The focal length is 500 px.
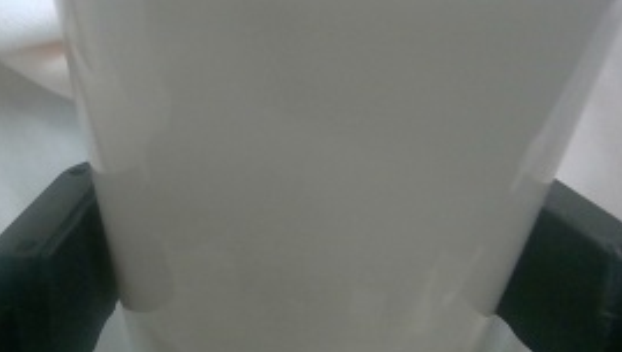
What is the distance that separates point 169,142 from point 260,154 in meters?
0.012

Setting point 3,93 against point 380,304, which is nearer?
point 380,304

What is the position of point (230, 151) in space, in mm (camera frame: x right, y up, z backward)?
(-10, 3, -61)

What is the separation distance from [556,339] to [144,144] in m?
0.070

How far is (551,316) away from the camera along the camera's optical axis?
3.36 inches

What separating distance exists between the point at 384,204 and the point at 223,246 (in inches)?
0.87

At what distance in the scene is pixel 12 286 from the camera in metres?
0.061

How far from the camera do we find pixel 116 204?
73 mm

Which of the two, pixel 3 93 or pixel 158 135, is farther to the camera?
pixel 3 93

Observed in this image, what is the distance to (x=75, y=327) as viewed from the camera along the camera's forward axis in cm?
7.1

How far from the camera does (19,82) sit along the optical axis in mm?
148

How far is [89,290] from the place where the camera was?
7.5cm

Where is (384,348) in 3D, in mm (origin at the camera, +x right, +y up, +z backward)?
(11, -27, -81)

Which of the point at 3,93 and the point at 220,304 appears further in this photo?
the point at 3,93

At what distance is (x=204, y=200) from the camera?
64 millimetres

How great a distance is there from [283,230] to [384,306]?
0.83 inches

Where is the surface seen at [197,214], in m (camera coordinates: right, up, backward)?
(-0.015, -0.005, -0.066)

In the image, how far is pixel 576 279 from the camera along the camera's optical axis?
0.261ft

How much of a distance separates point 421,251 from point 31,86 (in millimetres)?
135

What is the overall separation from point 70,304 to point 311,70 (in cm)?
4.7

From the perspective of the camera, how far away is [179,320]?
7.8cm
